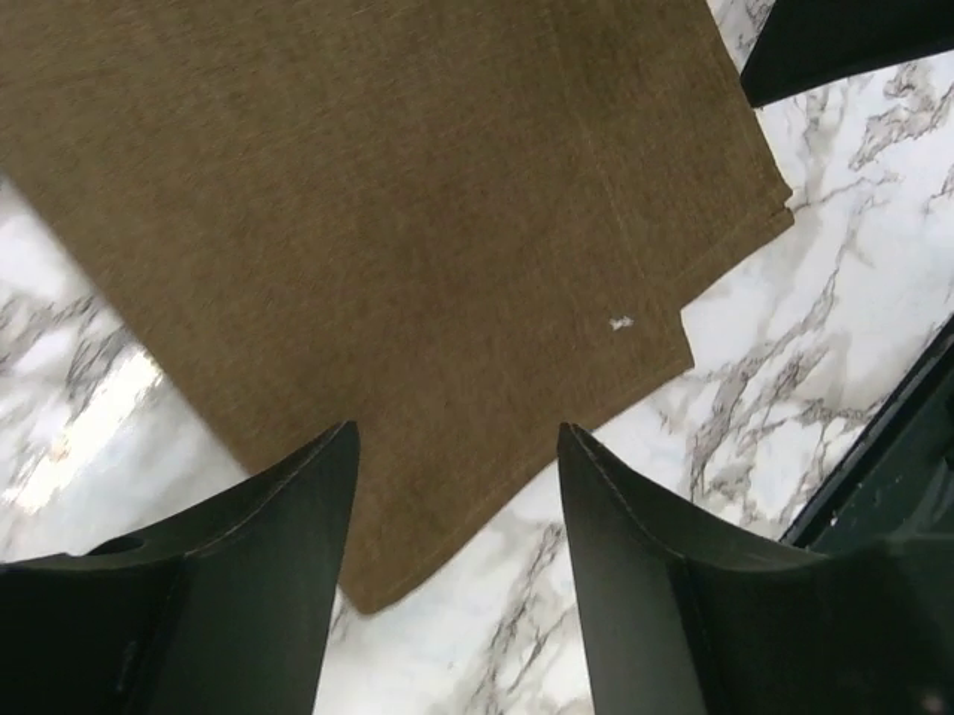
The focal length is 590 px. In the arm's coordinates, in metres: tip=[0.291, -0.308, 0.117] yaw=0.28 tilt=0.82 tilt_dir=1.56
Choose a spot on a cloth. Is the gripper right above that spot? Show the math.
Cloth: pixel (404, 224)
Where the gripper would land: (399, 390)
Offset right in the image ~ 0.003 m
Offset up in the image ~ 0.066 m
Image right, in the arm's axes = (cos(yaw), sin(yaw)) = (cos(0.28), sin(0.28)) = (0.961, 0.276)
Image up, in the arm's axes = (-sin(yaw), cos(yaw)) = (-0.276, 0.961)
Move = offset right * image right + offset up * image up = 0.003 * (0.961, 0.276) + 0.066 * (-0.276, 0.961) = (-0.015, 0.064) m
Goal = tip + move = (0.291, -0.308) + (-0.015, 0.064) = (0.276, -0.244) m
Length of the move = sqrt((-0.015)**2 + 0.064**2) = 0.066 m
Lined up (within 0.02 m)? 0.066 >= 0.02, so no
